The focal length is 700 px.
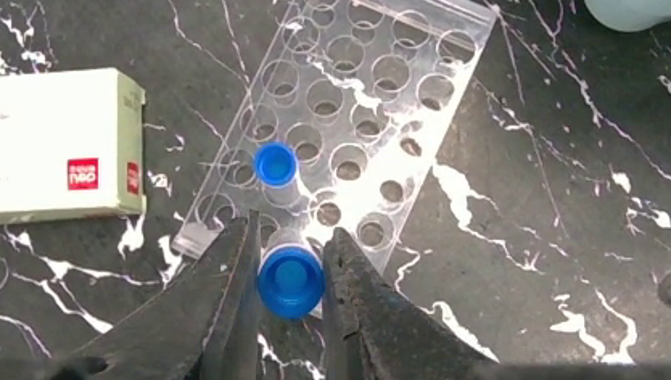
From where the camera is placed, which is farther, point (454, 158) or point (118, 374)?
point (454, 158)

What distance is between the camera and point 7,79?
26.5 centimetres

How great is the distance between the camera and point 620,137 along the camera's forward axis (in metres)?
0.29

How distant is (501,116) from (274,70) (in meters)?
0.10

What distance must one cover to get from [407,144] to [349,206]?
0.04 metres

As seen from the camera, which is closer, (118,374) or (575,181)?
(118,374)

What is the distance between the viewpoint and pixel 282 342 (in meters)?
0.29

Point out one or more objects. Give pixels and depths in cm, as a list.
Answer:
- blue-capped tube (290, 282): 13.6 cm

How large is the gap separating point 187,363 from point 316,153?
0.699 feet

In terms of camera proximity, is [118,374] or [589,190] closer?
[118,374]

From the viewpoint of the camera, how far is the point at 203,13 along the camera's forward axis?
30.2 centimetres

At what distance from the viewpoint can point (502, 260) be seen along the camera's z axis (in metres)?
0.29

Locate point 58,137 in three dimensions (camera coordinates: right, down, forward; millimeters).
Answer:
(-106, -20, 262)

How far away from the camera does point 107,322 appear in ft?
0.95

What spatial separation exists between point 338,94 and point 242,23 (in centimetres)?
5.4

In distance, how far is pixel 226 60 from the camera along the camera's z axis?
0.982ft

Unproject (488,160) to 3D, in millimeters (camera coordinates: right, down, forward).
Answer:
(63, -13, 293)

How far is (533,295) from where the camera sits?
0.29 metres
